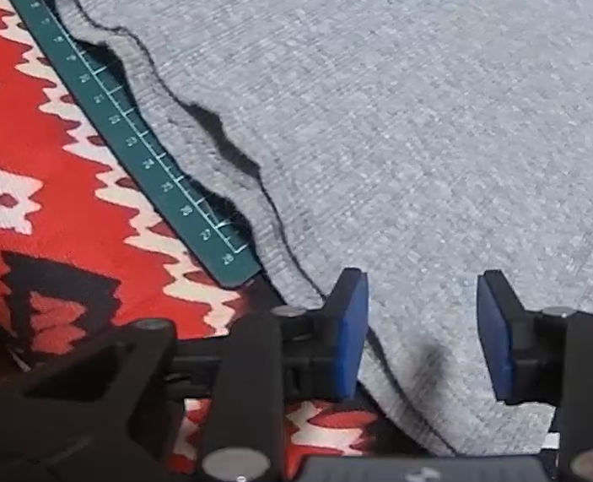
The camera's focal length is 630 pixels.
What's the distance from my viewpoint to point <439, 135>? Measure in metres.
0.23m
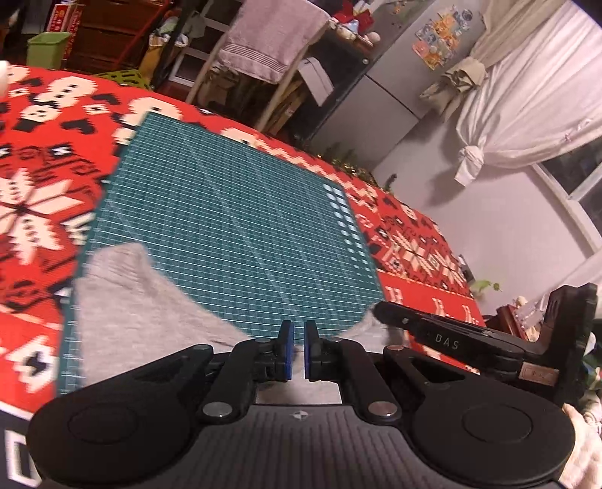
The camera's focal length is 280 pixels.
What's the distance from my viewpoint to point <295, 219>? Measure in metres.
0.30m
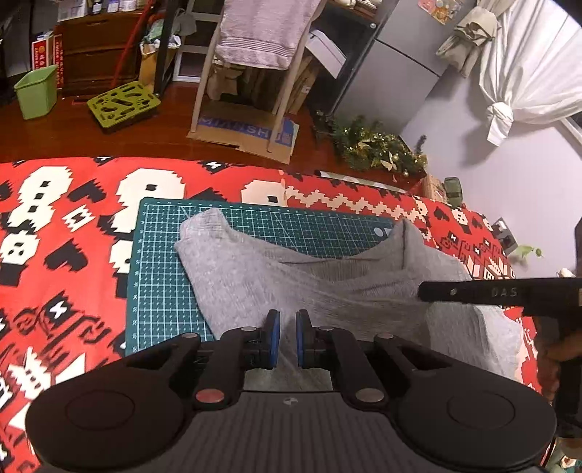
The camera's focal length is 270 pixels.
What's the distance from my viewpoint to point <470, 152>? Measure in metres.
1.16m
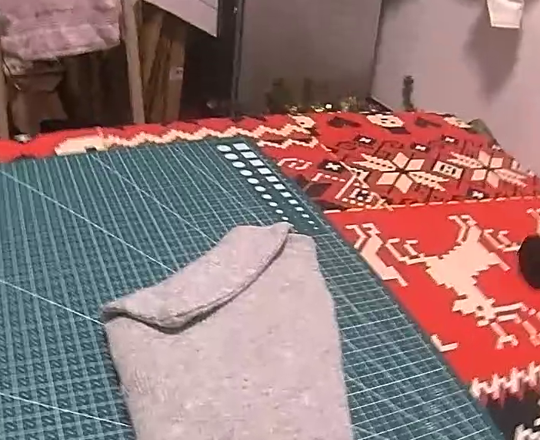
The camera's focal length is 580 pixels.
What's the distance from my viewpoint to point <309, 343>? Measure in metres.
0.29m
